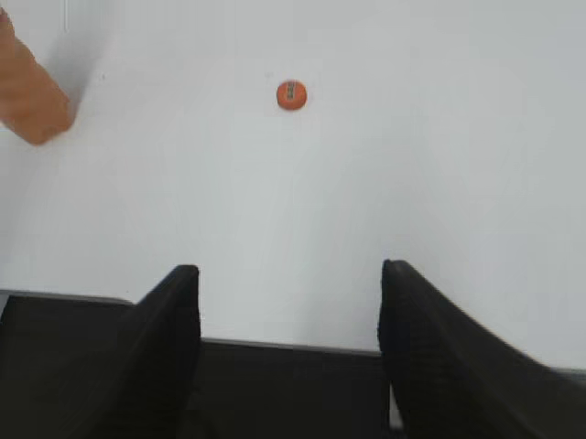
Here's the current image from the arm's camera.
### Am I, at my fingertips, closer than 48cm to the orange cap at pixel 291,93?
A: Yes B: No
A

